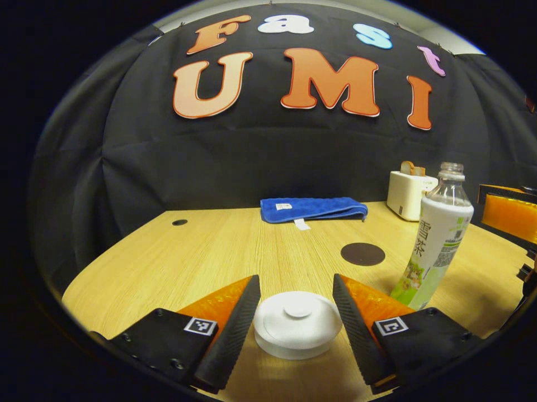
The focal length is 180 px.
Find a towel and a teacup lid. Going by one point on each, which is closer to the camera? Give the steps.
Towel: at (314, 208), depth ≈ 60.3 cm
Teacup lid: at (297, 322), depth ≈ 12.2 cm
Depths: 12.2 < 60.3
Closer to the camera: teacup lid
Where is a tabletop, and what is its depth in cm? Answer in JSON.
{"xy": [205, 251], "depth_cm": 36.8}
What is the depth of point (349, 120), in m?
0.546
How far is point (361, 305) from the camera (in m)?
0.091
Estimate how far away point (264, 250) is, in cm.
39.2
